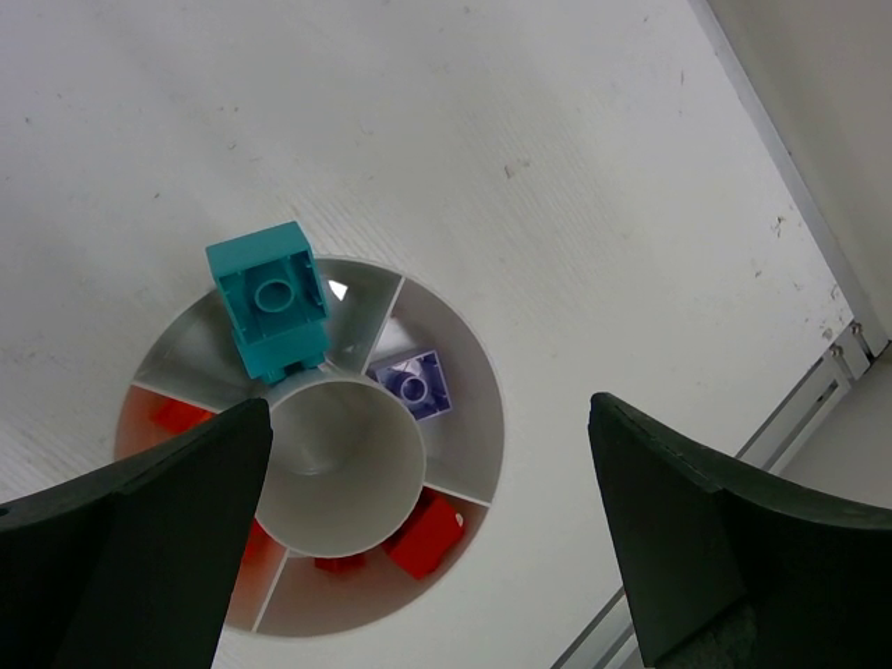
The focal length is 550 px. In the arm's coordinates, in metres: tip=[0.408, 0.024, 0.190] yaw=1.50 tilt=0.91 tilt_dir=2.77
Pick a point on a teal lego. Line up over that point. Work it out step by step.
Teal lego: pixel (265, 272)
Going straight down, the gripper lands at: (385, 391)
Gap right in the image ≈ -0.039 m
Gap up in the image ≈ 0.040 m
Image right, in the arm's axes = (cos(yaw), sin(yaw)) = (cos(1.50), sin(1.50)) = (0.071, 0.997)
Image up, in the arm's axes = (-sin(yaw), cos(yaw)) = (-0.997, 0.071)
Move = gap right * image right + gap up * image up = -0.039 * (0.071, 0.997) + 0.040 * (-0.997, 0.071) = (-0.043, -0.036) m
Target = tip + move = (0.408, 0.024) + (-0.043, -0.036) = (0.365, -0.012) m
Length of the move = sqrt((-0.043)^2 + (-0.036)^2) = 0.056 m
Lined up before the move (within 0.02 m)? 0.056 >= 0.02, so no
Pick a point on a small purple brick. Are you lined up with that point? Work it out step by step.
Small purple brick: pixel (413, 377)
Going straight down, the gripper lands at: (385, 391)
Gap right in the image ≈ 0.029 m
Gap up in the image ≈ -0.001 m
Image right, in the arm's axes = (cos(yaw), sin(yaw)) = (cos(1.50), sin(1.50)) = (0.071, 0.997)
Image up, in the arm's axes = (-sin(yaw), cos(yaw)) = (-0.997, 0.071)
Move = gap right * image right + gap up * image up = 0.029 * (0.071, 0.997) + (-0.001) * (-0.997, 0.071) = (0.003, 0.029) m
Target = tip + move = (0.408, 0.024) + (0.003, 0.029) = (0.411, 0.053) m
Length of the move = sqrt(0.003^2 + 0.029^2) = 0.029 m
Lined up (within 0.02 m)? 0.029 >= 0.02, so no
